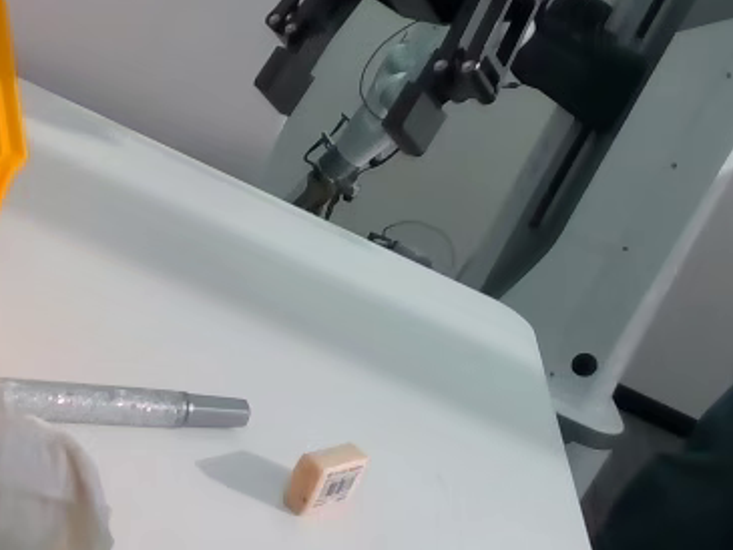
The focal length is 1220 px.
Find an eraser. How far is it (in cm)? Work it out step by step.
Position in the image: (328, 476)
Edge pixels: (286, 490), (369, 459)
Size in pixels = √((369 - 286)² + (490 - 459)²) = 89 px
Actual size ≈ 3.6 cm
Distance = focal length · actual size / size in pixels = 1220 · 3.6 / 89 = 49.3 cm
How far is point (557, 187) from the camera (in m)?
2.082
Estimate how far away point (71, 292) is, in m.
0.554
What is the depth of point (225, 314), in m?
0.606
